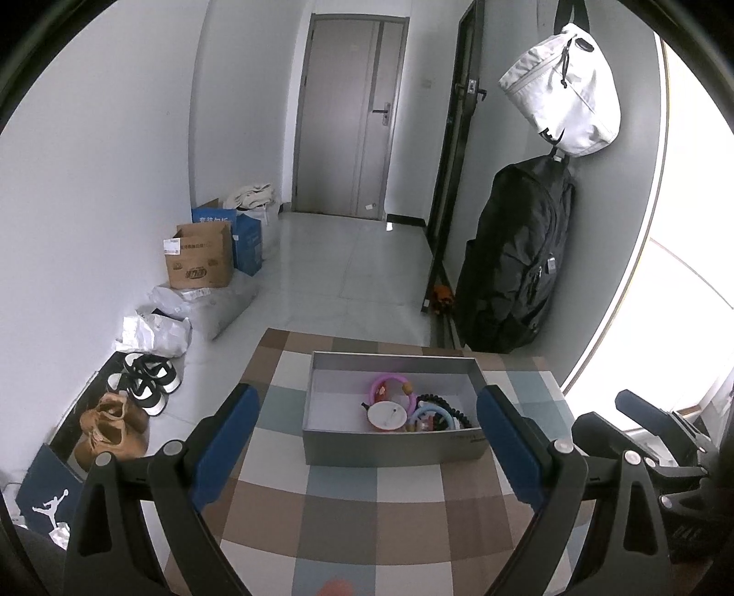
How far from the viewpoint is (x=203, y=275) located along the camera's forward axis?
0.969 metres

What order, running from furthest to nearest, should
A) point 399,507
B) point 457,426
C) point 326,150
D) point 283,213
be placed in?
point 283,213 > point 326,150 > point 457,426 > point 399,507

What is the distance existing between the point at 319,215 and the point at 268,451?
240.8 centimetres

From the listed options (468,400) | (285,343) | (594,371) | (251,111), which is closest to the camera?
(468,400)

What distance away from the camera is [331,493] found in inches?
8.41

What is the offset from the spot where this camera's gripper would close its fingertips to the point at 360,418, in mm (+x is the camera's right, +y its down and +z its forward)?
(-6, 78, 158)

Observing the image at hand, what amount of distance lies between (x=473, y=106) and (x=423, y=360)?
3.141 ft

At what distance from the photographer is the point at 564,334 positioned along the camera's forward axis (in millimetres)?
473

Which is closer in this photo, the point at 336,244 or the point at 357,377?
the point at 357,377

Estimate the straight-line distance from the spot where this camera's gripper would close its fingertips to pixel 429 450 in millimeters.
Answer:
146

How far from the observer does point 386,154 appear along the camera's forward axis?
7.028 feet

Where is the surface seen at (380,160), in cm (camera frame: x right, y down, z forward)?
(11.9, -130.6, 218.1)

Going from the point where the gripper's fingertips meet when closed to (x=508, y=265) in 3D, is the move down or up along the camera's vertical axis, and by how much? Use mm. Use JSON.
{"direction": "up", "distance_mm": 127}

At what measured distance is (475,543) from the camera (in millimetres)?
173

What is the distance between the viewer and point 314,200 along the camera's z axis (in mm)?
2416

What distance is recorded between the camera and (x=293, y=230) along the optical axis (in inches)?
79.99

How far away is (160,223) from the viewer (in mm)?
877

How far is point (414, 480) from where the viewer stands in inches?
9.19

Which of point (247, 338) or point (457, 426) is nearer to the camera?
point (457, 426)

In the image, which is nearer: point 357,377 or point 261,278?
point 357,377

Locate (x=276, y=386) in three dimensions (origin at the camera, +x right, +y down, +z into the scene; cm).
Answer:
(-10.4, 8.6, 31.1)

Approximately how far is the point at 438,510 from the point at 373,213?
2.486 m

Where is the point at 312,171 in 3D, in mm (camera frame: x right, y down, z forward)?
(-477, -1256, 2268)

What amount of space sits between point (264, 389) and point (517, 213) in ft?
1.710

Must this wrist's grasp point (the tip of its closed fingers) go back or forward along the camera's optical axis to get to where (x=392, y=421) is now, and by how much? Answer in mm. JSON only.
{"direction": "forward", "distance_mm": 136}

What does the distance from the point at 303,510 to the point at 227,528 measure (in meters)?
0.071

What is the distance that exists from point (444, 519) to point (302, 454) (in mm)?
148
